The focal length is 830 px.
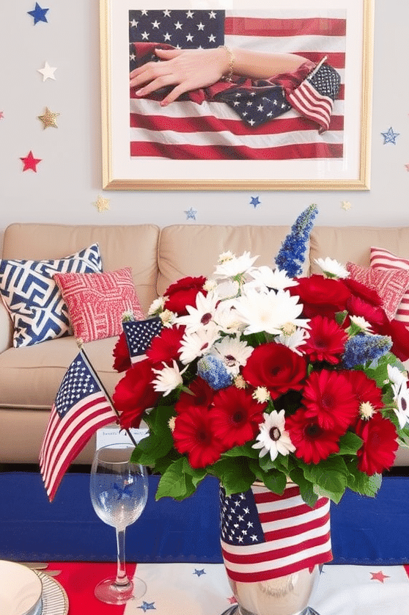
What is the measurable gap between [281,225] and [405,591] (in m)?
2.77

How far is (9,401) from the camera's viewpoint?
308cm

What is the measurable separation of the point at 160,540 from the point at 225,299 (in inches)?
18.6

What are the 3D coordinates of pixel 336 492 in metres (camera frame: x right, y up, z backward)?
(0.14, -0.19, -0.89)

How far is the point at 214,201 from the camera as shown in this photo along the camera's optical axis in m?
3.90

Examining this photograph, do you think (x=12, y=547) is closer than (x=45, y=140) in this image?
Yes

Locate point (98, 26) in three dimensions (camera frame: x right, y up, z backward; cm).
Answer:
(-49, 129, -375)

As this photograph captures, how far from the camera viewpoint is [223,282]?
103 cm

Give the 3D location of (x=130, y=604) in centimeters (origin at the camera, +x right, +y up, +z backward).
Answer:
(-10, -38, -111)

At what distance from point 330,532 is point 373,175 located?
2.80 m

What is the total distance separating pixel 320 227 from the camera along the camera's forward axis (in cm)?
377

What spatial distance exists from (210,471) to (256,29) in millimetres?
3141

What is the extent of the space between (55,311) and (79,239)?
1.43 ft

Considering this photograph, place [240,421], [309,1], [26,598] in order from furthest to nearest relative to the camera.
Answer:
1. [309,1]
2. [26,598]
3. [240,421]

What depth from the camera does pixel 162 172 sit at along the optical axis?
3.87m

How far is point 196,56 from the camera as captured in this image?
12.3 ft

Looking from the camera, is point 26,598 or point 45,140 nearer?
point 26,598

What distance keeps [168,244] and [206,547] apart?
2.51m

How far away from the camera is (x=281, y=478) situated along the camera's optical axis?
0.91 meters

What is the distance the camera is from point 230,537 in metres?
0.99

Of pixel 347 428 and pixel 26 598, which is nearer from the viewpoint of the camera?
pixel 347 428

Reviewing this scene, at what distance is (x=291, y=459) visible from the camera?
0.91 meters

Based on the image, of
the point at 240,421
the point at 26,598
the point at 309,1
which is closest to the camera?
the point at 240,421
